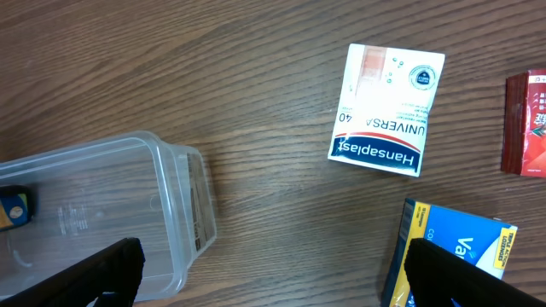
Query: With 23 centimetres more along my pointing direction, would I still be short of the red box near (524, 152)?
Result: No
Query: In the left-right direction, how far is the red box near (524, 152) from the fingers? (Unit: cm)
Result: right: 21
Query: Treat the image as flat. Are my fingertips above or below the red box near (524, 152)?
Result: Below
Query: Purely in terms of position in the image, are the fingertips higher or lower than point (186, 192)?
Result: Lower
